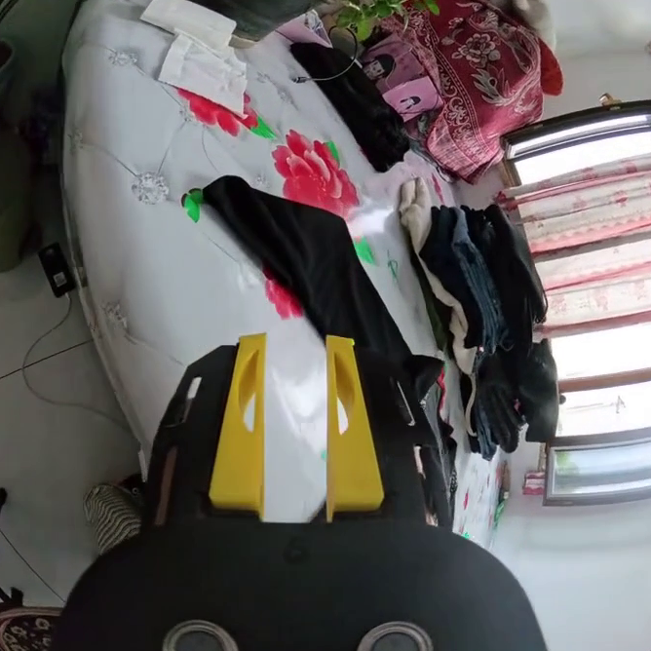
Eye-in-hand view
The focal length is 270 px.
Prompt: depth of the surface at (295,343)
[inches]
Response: About 17.6in.

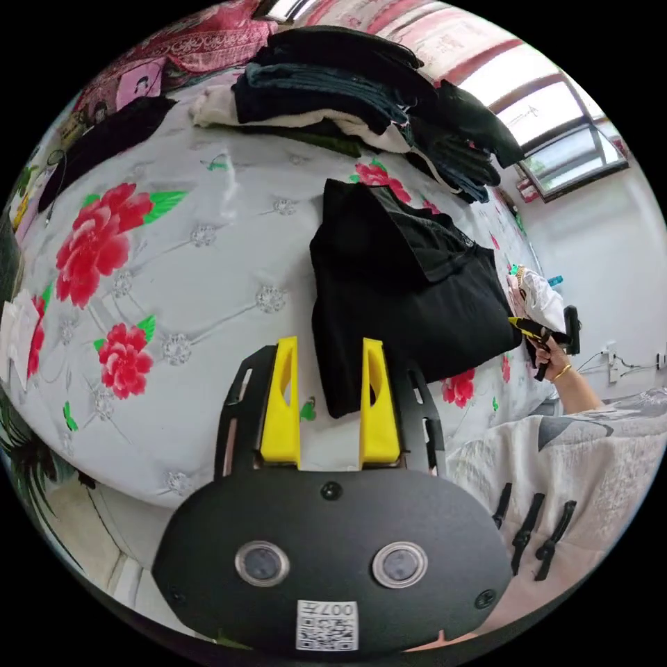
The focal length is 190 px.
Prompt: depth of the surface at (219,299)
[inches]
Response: About 10.3in.

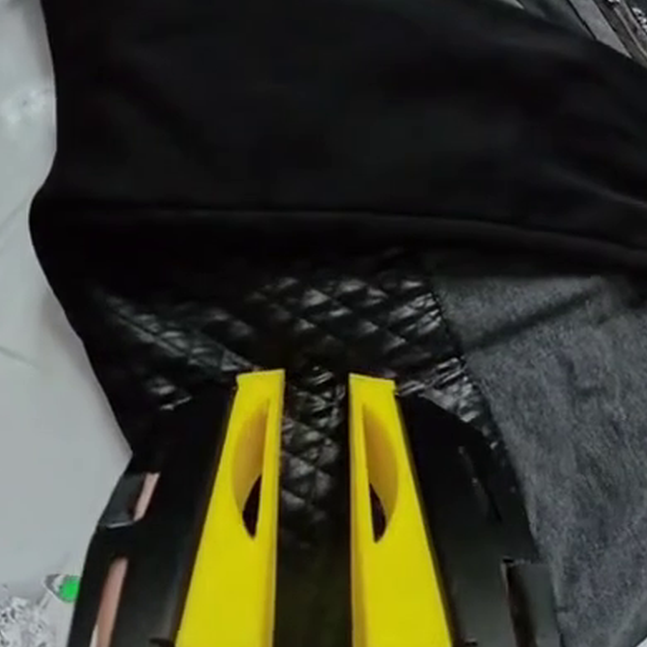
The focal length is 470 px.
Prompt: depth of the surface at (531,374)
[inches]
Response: About 9.4in.

